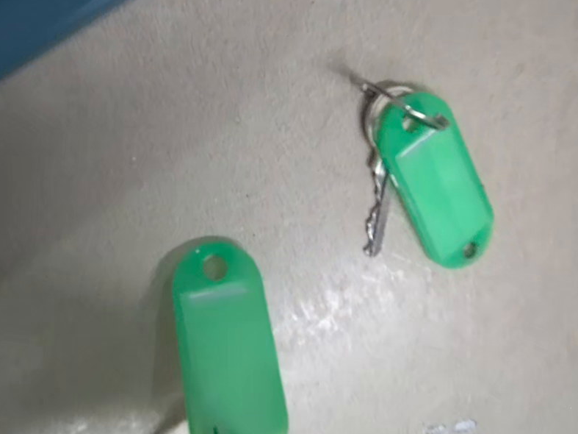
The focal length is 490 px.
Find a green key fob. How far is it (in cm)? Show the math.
Position in the image: (233, 393)
Edge pixels: (180, 356), (274, 344)
Size in the image = √((274 - 180)² + (356 - 344)²) = 95 px
Real size ≈ 2.0 cm
Distance = focal length · real size / size in the image = 490 · 2.0 / 95 = 10.3 cm
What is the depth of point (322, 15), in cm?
12.0
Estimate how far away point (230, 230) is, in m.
0.120
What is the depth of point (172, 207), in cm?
11.7
